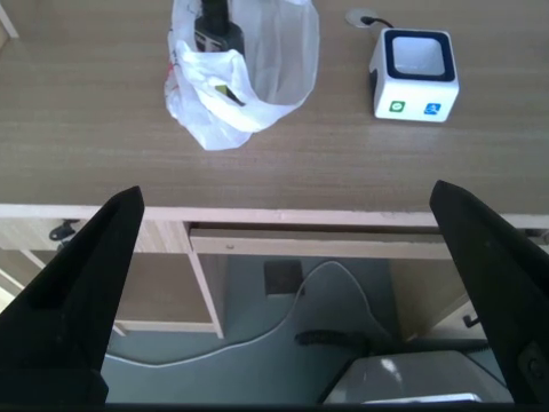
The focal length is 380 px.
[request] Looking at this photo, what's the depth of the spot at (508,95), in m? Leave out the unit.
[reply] 0.558
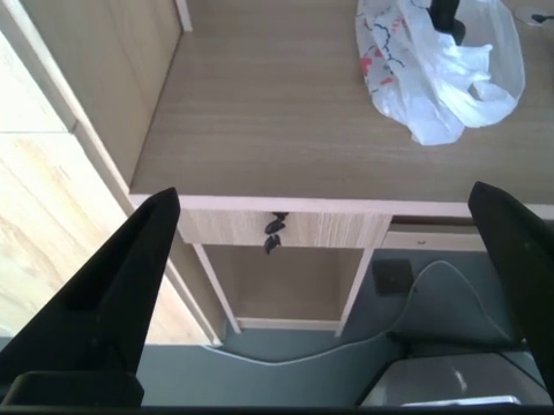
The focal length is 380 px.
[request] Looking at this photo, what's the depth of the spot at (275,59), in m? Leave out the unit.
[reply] 0.573
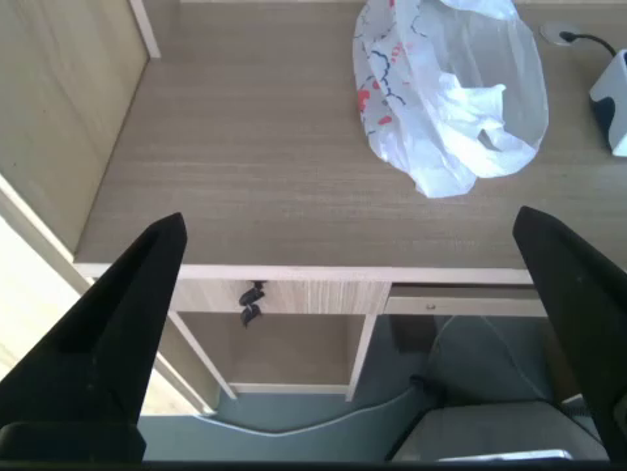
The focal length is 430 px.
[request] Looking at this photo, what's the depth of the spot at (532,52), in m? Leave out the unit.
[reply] 0.513
